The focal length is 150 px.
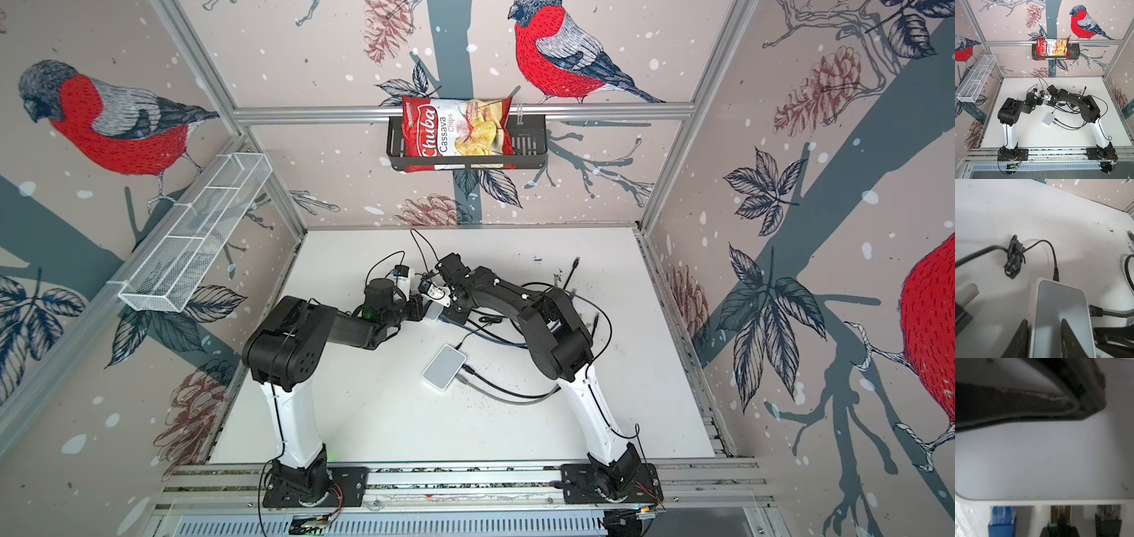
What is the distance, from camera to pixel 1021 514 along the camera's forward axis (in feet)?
0.310

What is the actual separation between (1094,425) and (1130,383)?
26 mm

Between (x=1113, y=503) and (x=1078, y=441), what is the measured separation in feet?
0.112

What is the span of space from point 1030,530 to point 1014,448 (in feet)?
0.175

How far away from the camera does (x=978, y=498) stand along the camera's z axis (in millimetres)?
71

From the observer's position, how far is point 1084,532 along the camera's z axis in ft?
0.319

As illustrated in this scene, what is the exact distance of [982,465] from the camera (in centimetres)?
7.0

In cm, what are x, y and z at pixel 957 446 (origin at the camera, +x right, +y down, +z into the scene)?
(-3.6, 0.0, 6.9)

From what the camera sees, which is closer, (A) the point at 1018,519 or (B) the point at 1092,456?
(B) the point at 1092,456

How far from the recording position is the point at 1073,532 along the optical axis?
0.085m

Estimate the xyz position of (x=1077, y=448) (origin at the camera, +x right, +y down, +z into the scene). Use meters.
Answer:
(0.016, 0.001, 0.071)

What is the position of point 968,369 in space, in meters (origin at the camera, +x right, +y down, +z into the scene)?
(-0.030, -0.030, 0.066)

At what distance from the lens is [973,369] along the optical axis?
0.067 meters

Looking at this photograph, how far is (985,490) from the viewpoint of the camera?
71 mm

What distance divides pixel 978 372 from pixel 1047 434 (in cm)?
3.7

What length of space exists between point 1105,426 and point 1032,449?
0.036 metres

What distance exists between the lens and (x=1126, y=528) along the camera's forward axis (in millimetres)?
99

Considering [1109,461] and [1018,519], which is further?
[1018,519]

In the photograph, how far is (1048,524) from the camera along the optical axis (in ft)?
0.314

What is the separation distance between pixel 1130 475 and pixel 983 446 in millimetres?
70
